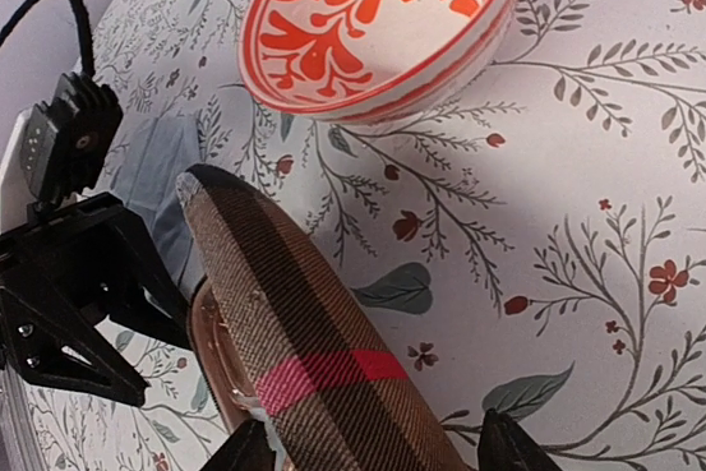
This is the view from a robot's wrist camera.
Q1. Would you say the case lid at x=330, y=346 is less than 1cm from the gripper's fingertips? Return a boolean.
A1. False

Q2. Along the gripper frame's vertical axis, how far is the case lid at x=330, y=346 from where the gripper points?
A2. Up by 2.4cm

